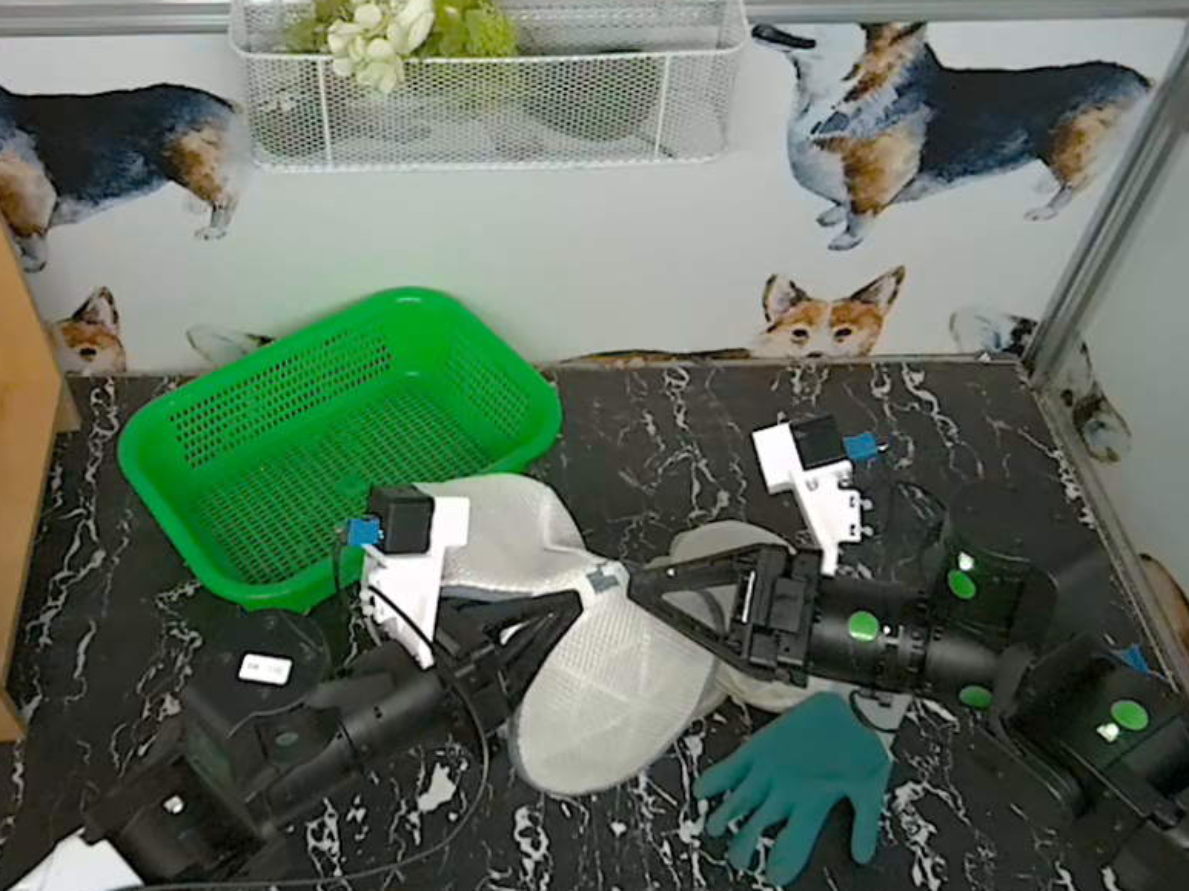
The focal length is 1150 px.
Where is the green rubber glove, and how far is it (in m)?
(819, 751), 0.945 m
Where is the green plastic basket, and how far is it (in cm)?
(255, 464), 115.3 cm
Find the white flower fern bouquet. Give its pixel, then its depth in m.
(390, 2), 0.809 m
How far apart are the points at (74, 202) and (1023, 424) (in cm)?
98.8
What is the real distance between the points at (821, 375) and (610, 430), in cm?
25.0
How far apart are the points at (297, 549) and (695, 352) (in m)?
0.51
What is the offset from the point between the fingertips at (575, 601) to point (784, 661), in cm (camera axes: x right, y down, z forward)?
9.6, 2.0, -8.8
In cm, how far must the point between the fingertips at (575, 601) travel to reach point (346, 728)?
15.5
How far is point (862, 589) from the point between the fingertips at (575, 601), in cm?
15.7
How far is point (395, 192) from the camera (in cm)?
111.3
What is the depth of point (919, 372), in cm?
124.3
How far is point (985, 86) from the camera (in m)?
1.04
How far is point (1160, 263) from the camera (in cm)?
109.4
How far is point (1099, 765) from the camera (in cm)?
51.1
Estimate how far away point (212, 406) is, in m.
1.12
